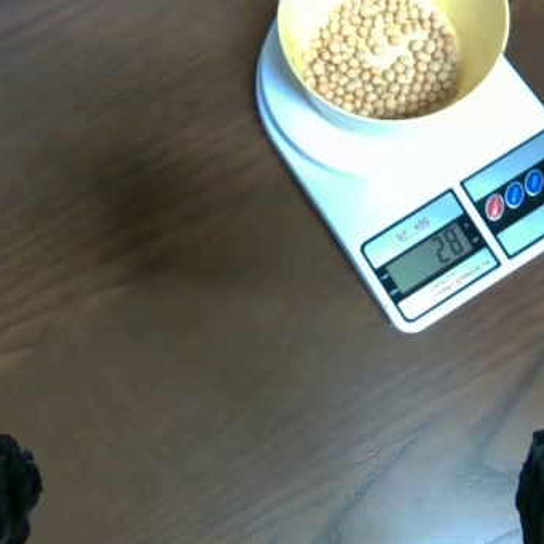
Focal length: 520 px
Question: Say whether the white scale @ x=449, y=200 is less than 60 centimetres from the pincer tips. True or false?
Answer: True

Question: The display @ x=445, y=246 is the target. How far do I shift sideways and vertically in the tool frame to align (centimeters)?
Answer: 9.8 centimetres to the right, 4.2 centimetres down

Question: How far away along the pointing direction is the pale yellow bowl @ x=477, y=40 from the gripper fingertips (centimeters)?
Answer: About 24.8 centimetres

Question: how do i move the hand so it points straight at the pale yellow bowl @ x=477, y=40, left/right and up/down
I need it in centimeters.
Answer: 10.9 centimetres to the right, 6.9 centimetres up

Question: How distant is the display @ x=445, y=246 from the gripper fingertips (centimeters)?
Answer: About 24.3 centimetres

